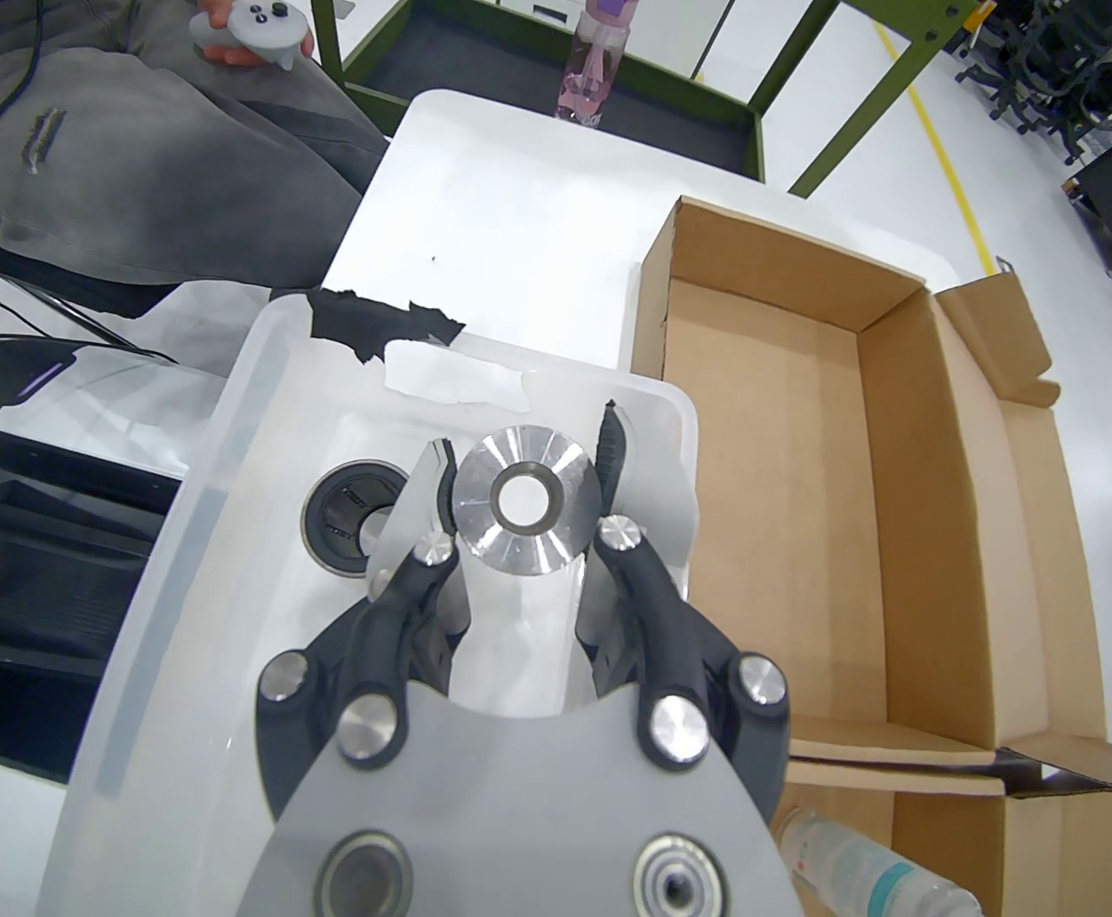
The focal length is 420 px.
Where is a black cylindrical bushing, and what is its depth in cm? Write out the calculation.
Location: (348, 518)
Opposite edges: (322, 565), (370, 460)
Apparent size = √((370 − 322)² + (565 − 460)²) = 115 px
Physical size ≈ 4.9 cm
Depth = focal length × physical size ÷ apparent size = 420 × 4.9 ÷ 115 = 17.9 cm
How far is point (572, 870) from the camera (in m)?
0.044
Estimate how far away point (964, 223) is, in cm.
165.2
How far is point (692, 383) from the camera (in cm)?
31.3
